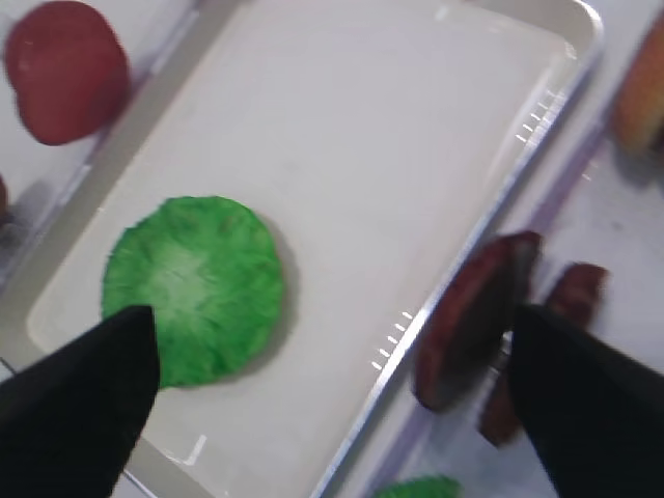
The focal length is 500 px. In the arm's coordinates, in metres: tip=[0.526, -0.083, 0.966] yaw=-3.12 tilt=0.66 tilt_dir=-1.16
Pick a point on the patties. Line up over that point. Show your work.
Patties: pixel (473, 322)
Spot straight below the gripper: (415, 345)
Offset right in the picture: about 0.032 m
Offset up in the picture: about 0.008 m
Picture right, in the arm's axes = (cos(yaw), sin(yaw)) = (cos(-3.12), sin(-3.12)) = (-1.000, -0.022)
Picture up, in the arm's axes = (-sin(yaw), cos(yaw)) = (0.022, -1.000)
Move = offset right * picture right + offset up * picture up = 0.032 * (-1.000, -0.022) + 0.008 * (0.022, -1.000) = (-0.032, -0.009) m
New position = tip + move = (0.526, -0.083) + (-0.032, -0.009) = (0.494, -0.092) m
Distance to move = sqrt((-0.032)^2 + (-0.009)^2) = 0.033 m
Lined up before moving (within 0.02 m)? 0.033 >= 0.02, so no
